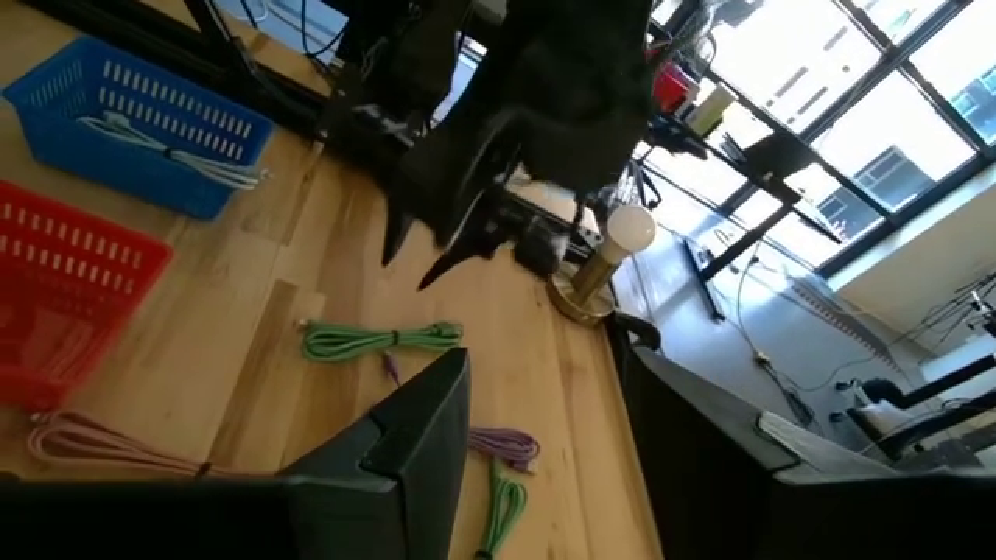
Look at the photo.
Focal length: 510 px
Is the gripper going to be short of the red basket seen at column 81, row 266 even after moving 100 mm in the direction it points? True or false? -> true
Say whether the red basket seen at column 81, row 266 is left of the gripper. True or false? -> true
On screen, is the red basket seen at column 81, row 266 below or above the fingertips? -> above
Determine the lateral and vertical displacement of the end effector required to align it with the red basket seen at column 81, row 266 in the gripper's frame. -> left: 294 mm / down: 52 mm
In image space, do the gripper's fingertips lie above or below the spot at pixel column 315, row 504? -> above
